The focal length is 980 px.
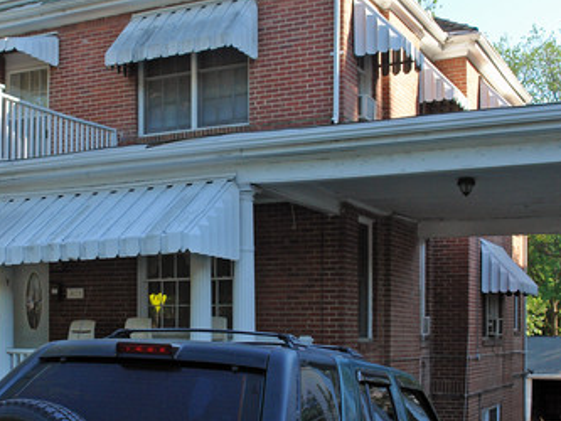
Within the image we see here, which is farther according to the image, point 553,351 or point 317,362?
point 553,351

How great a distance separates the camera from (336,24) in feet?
43.0

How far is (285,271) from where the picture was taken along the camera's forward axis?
13183mm

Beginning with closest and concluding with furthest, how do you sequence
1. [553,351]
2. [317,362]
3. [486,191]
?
[317,362], [486,191], [553,351]

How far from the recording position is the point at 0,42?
50.8 feet

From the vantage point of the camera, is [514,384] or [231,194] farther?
[514,384]

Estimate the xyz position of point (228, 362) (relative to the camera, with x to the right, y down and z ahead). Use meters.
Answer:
(-0.23, 0.66, 4.28)

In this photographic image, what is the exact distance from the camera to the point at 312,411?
4395 mm

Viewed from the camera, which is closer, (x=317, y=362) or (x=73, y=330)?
(x=317, y=362)

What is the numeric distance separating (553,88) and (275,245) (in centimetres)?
3610

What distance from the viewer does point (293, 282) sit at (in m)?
13.1

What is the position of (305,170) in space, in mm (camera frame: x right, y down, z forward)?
(284, -450, 11071)

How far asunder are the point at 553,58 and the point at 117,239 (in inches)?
1544

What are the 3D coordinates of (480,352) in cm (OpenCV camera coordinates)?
(369, 261, 1846)

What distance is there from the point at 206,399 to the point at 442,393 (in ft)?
44.2

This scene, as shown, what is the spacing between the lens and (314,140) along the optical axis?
425 inches

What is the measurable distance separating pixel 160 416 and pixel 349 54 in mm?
9812

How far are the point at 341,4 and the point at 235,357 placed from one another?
959 centimetres

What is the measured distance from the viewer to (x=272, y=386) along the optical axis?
4.19 meters

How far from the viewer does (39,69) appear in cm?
1602

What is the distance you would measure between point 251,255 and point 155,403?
718 cm

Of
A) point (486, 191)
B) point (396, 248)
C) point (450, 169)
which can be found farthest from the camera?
point (396, 248)

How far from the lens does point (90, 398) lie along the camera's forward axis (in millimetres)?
4412
